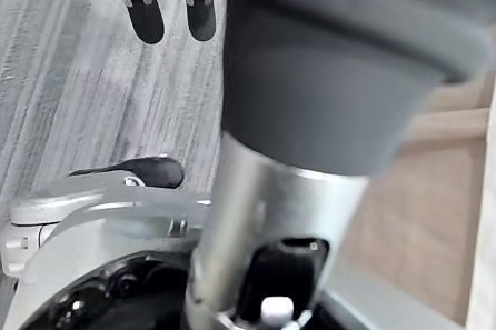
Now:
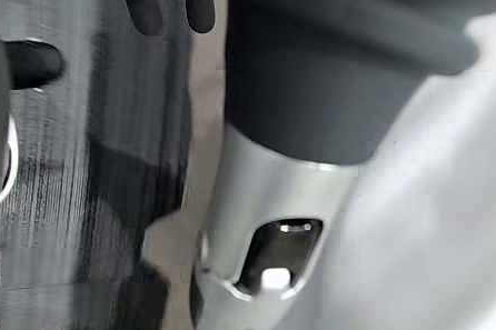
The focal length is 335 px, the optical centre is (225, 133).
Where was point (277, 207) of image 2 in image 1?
moved
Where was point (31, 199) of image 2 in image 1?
hidden
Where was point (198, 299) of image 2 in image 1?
on the gripper
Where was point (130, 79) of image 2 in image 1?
hidden
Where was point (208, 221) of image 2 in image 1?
on the gripper
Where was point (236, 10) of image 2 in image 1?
on the gripper
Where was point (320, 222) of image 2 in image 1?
on the gripper
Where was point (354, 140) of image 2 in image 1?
on the gripper
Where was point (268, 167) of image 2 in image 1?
moved
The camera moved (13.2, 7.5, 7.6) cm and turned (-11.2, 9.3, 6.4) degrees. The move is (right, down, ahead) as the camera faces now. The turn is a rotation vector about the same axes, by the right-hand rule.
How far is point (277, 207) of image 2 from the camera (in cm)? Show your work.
Match in image 1: it moved, so can't triangulate
Depth ≈ 6.9 cm
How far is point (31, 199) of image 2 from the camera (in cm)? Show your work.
Match in image 1: hidden, so can't triangulate
Depth ≈ 63.1 cm
